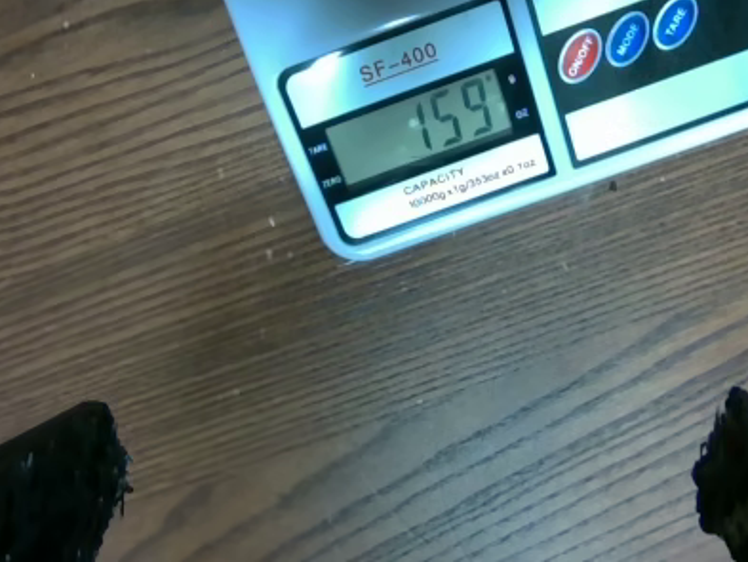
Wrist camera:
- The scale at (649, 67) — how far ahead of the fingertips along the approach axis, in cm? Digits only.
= 11.1
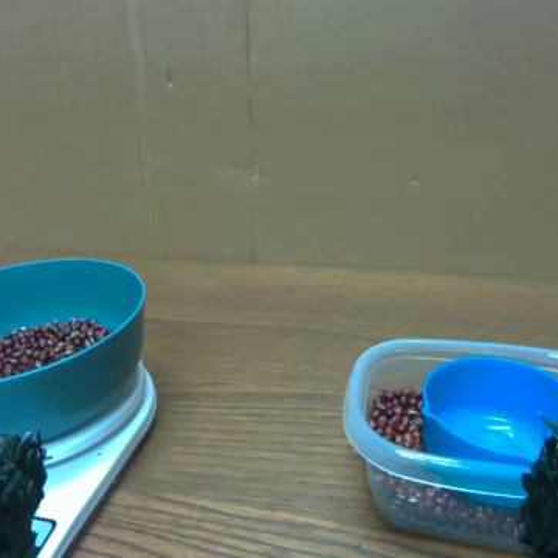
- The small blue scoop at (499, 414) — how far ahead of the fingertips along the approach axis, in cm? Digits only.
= 17.5
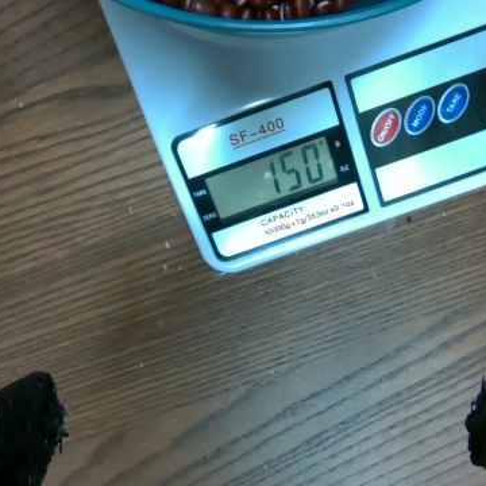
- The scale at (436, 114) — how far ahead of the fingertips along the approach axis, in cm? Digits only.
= 11.2
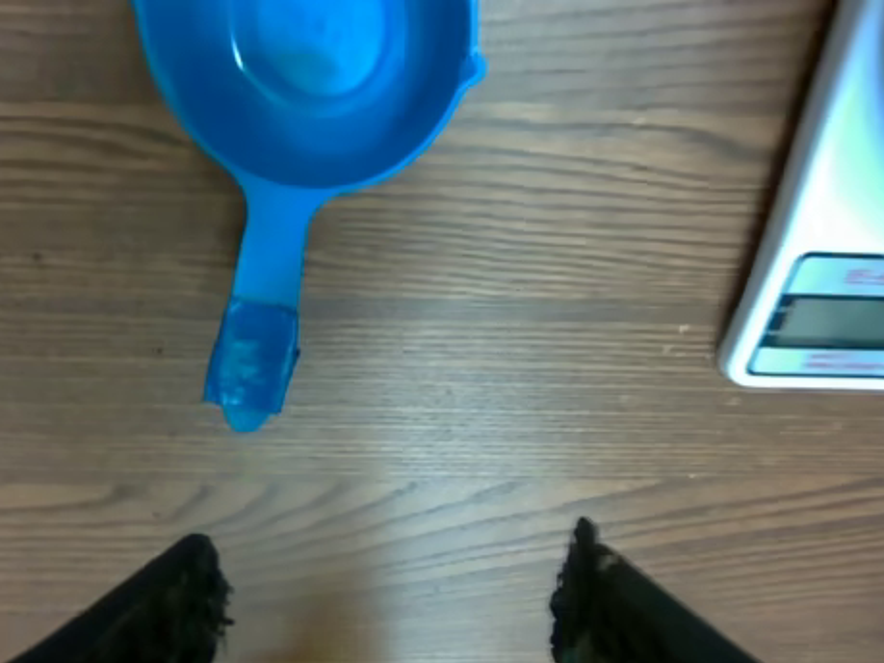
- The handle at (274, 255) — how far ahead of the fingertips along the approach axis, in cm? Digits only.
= 10.9
